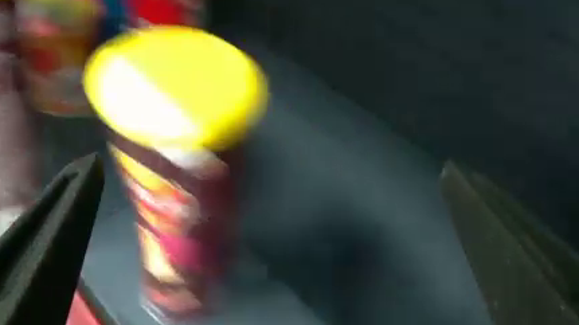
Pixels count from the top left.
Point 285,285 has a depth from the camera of 359 millimeters.
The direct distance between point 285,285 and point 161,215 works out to 175 millimeters.
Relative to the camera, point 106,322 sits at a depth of 312 millimeters.
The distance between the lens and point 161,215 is 212 millimeters.
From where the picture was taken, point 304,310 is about 348 millimeters away.
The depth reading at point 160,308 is 308 millimeters.
